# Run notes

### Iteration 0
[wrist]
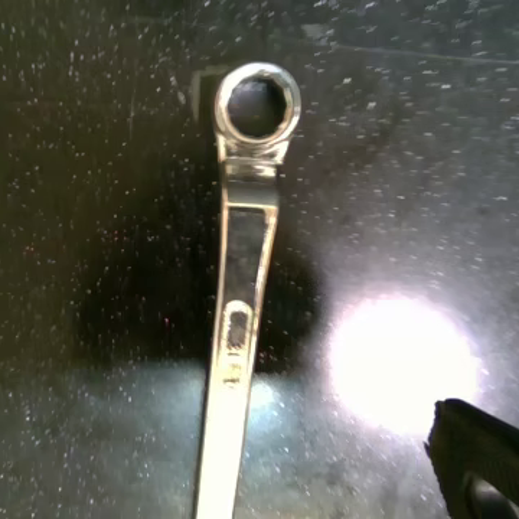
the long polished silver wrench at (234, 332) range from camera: 13 cm

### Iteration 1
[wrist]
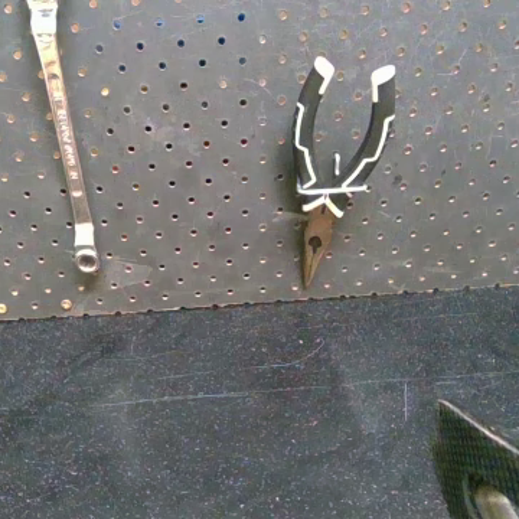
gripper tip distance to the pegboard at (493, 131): 34 cm

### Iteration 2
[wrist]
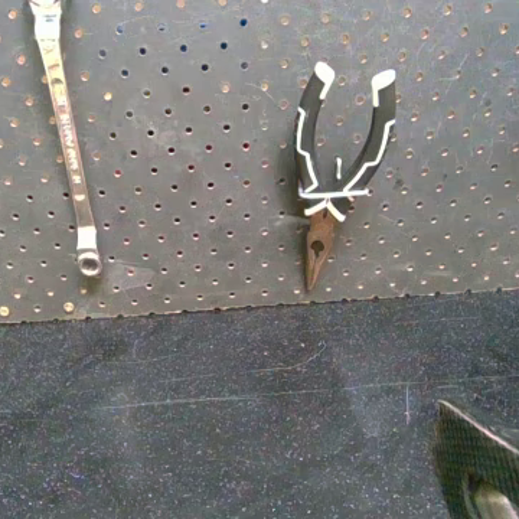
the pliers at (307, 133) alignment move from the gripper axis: 6 cm right / 1 cm up
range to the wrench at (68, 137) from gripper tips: 26 cm
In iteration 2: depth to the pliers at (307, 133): 29 cm
